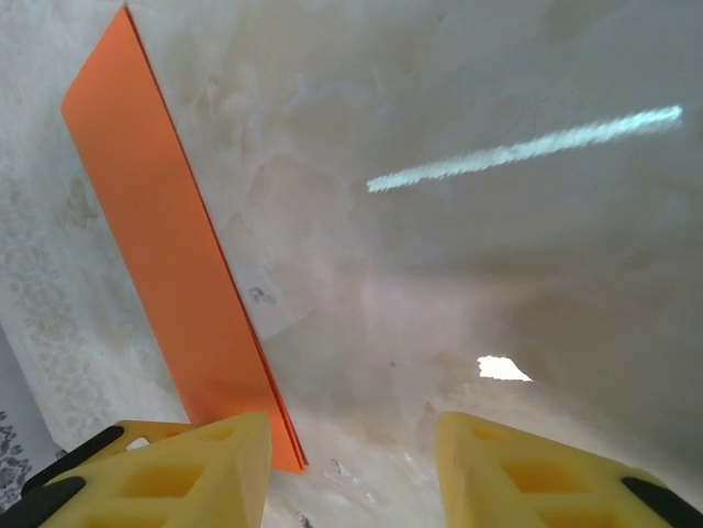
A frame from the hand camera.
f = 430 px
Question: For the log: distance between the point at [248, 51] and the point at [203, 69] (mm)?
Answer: Approximately 25 mm

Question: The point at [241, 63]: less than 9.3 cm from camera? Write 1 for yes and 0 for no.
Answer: 0

